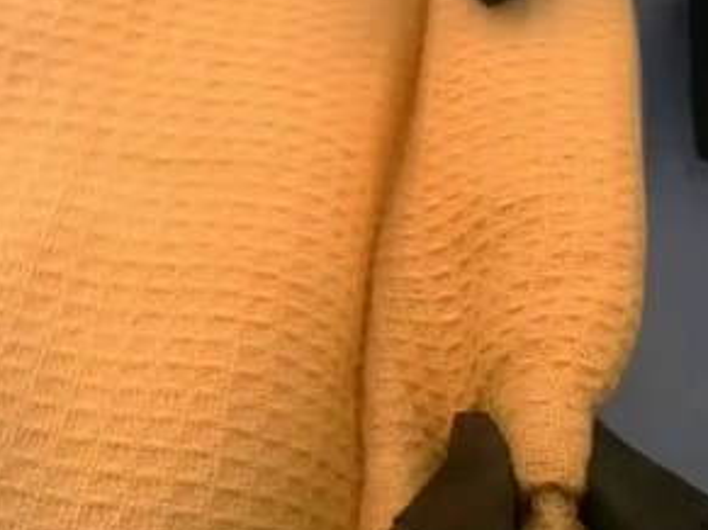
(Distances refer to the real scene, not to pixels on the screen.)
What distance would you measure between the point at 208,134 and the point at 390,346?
0.044 metres

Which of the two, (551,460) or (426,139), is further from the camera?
(426,139)

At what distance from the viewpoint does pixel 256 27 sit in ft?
0.453

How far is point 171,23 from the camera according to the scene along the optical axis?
135mm

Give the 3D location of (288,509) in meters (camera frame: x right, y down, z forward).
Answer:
(-0.009, 0.033, 0.105)

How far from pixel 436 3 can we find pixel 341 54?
18mm

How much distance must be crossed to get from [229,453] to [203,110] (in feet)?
0.180

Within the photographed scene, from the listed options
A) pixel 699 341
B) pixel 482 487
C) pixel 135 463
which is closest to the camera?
pixel 482 487

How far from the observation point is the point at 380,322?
116 millimetres

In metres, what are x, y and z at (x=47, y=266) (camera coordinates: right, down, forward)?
(-0.041, 0.001, 0.113)

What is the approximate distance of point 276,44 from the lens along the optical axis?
13.7 cm

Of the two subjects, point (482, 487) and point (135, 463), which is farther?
point (135, 463)

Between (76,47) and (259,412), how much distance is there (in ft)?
0.209

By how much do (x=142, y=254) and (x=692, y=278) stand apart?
99 millimetres

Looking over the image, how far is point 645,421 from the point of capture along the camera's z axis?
0.422 ft

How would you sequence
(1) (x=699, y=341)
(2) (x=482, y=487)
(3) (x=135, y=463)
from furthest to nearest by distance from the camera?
1. (1) (x=699, y=341)
2. (3) (x=135, y=463)
3. (2) (x=482, y=487)

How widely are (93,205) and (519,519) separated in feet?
0.244

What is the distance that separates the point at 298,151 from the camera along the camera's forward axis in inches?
5.04

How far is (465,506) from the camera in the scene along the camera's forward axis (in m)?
0.075

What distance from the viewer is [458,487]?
0.261ft

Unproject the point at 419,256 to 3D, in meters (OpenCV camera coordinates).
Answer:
(0.010, -0.001, 0.115)

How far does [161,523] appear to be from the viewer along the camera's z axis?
10.1 cm

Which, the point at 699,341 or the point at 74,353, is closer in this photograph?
the point at 74,353
